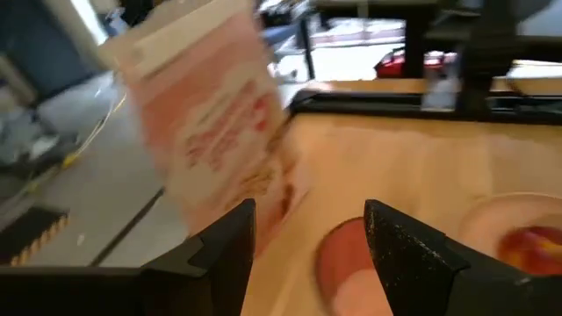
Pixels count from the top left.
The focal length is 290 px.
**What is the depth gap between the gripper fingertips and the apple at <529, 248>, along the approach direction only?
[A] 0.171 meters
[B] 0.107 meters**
[A]

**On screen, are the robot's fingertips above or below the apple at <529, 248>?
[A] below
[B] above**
[B]

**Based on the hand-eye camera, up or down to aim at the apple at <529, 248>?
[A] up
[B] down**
[B]

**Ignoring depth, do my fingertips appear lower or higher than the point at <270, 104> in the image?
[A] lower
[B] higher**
[A]

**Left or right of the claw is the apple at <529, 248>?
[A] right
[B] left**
[A]

